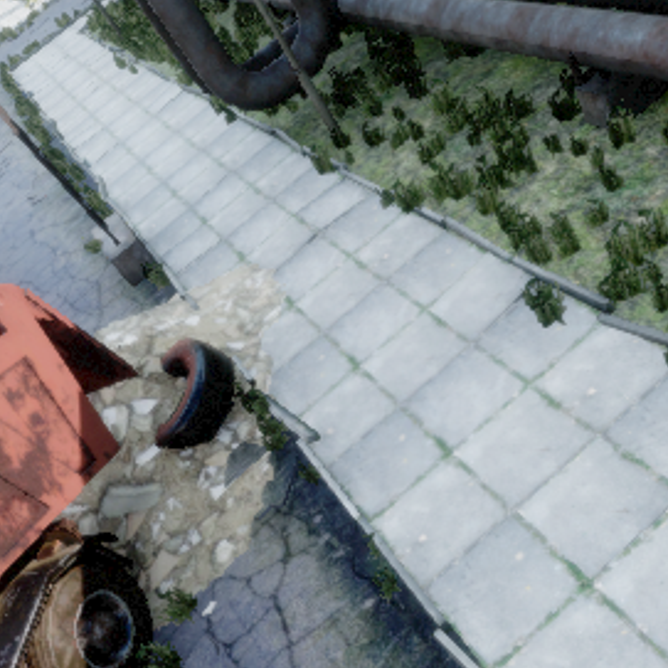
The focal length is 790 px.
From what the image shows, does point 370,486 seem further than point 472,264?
No

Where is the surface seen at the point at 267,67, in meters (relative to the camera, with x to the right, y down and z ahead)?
(-1.01, -4.23, 13.58)

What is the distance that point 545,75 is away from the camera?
1137 cm

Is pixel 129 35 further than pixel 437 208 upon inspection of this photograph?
Yes

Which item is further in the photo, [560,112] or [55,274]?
[55,274]

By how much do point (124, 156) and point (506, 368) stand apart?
1365cm

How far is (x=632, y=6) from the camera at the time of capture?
9538mm

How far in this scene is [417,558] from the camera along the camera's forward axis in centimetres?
661

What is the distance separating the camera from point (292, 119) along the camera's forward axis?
15.2 m

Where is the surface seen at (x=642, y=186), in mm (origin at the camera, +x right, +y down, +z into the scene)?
(3363, -1557, 8560)

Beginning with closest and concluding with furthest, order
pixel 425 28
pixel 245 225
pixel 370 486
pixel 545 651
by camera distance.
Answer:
pixel 545 651 → pixel 370 486 → pixel 425 28 → pixel 245 225

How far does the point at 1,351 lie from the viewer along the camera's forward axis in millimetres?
6910

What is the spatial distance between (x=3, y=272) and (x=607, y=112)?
523 inches

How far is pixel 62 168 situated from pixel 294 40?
8728 millimetres

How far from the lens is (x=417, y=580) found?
6.44m

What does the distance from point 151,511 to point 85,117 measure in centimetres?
1736

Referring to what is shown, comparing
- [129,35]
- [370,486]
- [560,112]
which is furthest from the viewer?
[129,35]

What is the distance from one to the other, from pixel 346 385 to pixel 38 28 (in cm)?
3595

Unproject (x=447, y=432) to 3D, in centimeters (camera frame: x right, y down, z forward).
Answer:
(112, 98, 748)

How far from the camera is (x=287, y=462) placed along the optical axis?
8394mm

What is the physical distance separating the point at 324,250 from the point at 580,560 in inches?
254

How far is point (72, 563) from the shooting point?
24.8 ft

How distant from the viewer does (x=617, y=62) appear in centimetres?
861
